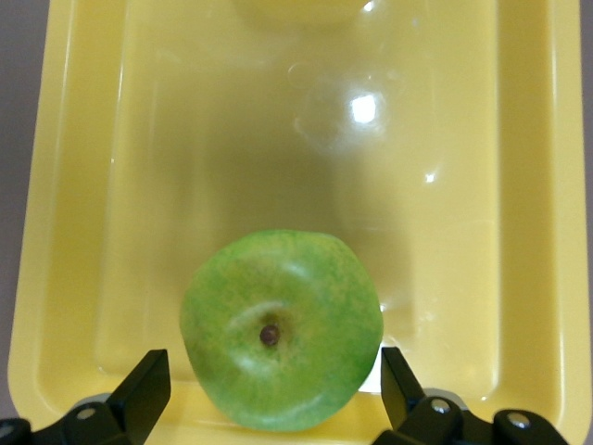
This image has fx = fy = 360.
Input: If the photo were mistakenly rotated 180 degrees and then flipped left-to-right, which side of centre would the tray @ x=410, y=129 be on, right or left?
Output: Right.
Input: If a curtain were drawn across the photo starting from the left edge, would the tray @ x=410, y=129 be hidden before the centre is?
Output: No.
